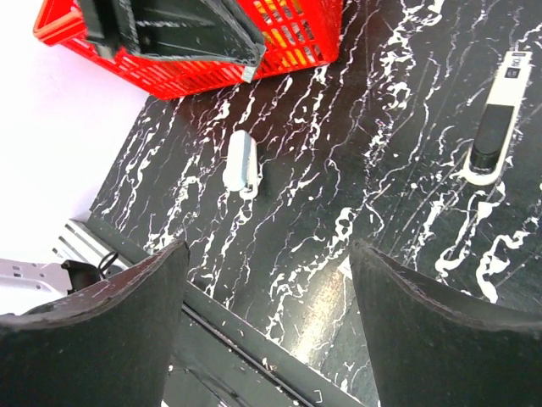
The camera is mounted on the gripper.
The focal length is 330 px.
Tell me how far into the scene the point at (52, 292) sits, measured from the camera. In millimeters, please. Its depth is about 405 millimeters.
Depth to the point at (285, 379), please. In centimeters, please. It's about 42.3 centimeters away.
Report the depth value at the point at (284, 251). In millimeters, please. Roughly 468 millimeters from the viewpoint.
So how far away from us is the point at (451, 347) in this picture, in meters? I'd say 0.066 meters.
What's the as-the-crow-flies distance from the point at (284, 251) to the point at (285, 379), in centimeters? Best guess: 16.5 centimeters.
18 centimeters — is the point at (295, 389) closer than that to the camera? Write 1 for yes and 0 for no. 0
